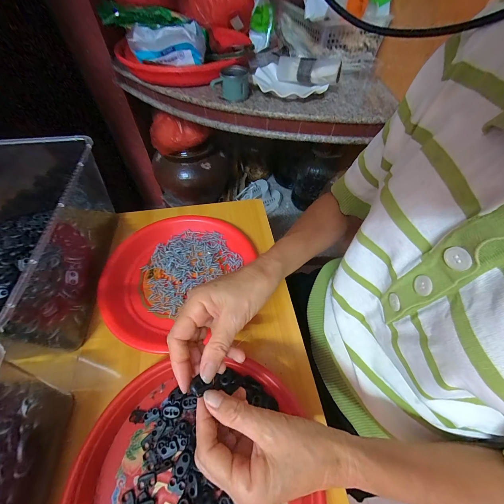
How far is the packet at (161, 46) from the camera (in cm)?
52.8
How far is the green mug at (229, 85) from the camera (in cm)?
53.8
